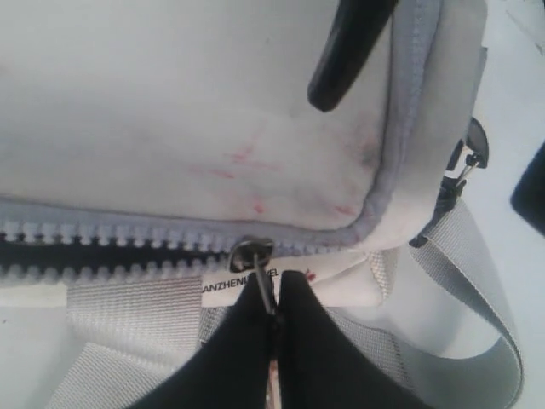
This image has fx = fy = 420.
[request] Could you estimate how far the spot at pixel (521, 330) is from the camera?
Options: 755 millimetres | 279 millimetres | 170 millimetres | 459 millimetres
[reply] 279 millimetres
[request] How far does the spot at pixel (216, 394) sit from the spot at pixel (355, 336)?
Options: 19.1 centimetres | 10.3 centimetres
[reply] 19.1 centimetres
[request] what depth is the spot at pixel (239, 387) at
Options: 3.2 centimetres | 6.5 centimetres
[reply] 6.5 centimetres
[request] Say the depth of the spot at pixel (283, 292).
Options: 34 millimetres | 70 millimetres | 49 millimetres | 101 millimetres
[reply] 101 millimetres
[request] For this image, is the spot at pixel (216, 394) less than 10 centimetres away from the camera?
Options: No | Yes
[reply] Yes
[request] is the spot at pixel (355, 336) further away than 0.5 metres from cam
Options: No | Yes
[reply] No
